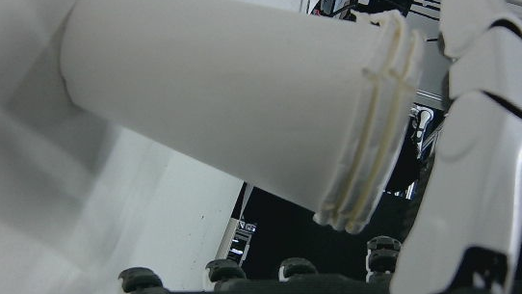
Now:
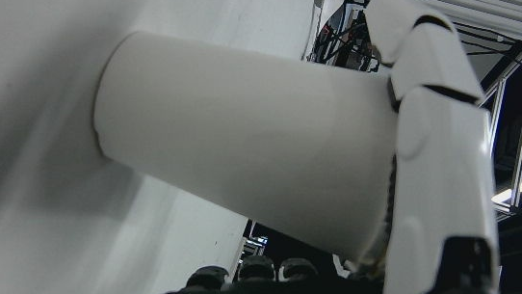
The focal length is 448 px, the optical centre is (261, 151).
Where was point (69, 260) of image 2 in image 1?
[40, 211]
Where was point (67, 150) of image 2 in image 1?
[33, 94]
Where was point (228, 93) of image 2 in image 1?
[196, 35]
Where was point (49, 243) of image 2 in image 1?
[16, 190]
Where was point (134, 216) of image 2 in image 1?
[110, 176]
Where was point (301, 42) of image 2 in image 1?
hidden
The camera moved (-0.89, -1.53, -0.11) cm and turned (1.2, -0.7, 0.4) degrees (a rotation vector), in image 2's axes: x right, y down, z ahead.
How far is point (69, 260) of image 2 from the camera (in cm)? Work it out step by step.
Match in image 1: (40, 211)
Lens distortion: small
With the camera's turn undone = (40, 211) rotated by (-1.2, 0.7, -0.4) degrees = (47, 222)
Parallax in y = 222 - 260 = -38 px
Pixels from centre = 222 - 151 = 71 px
Depth = (focal length * move down - pixels from centre * move ahead) / parallax = (448 * (-1.53) - 71 * (-0.11)) / (-38) = (-685.44 - (-7.81)) / (-38) = -677.63 / (-38) = 17.8 cm
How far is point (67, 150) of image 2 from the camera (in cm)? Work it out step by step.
Match in image 1: (33, 94)
Lens distortion: small
With the camera's turn undone = (33, 94) rotated by (-1.2, 0.7, -0.4) degrees = (40, 105)
Parallax in y = 105 - 150 = -45 px
Pixels from centre = 105 - 151 = -46 px
Depth = (focal length * move down - pixels from centre * move ahead) / parallax = (448 * (-1.53) - (-46) * (-0.11)) / (-45) = (-685.44 - 5.06) / (-45) = -690.5 / (-45) = 15.3 cm
